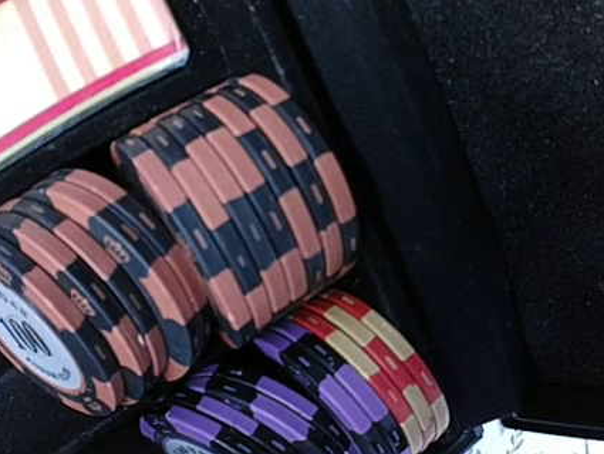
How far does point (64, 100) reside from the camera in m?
0.070

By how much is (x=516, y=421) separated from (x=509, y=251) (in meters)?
0.041

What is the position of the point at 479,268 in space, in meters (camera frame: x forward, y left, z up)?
(0.086, -0.033, -0.008)

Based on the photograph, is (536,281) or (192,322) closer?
(192,322)

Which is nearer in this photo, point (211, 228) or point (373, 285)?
point (211, 228)

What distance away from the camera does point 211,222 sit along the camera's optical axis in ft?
0.204

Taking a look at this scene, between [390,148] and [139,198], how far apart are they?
0.040m

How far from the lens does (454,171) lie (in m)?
0.083

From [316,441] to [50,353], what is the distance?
0.046m

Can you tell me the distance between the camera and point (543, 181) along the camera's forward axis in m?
0.080

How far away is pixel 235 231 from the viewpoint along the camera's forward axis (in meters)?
0.064

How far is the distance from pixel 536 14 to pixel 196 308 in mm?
69

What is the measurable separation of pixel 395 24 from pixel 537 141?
0.032m

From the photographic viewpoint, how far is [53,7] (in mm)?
67

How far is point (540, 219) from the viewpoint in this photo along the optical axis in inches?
3.29

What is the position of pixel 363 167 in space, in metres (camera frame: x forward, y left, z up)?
(0.079, -0.010, 0.010)

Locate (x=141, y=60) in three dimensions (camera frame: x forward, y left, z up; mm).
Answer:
(74, 27, 27)

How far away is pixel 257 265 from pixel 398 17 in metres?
0.047

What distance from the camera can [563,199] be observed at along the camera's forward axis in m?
0.079

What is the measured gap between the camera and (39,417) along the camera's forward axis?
8.2 centimetres
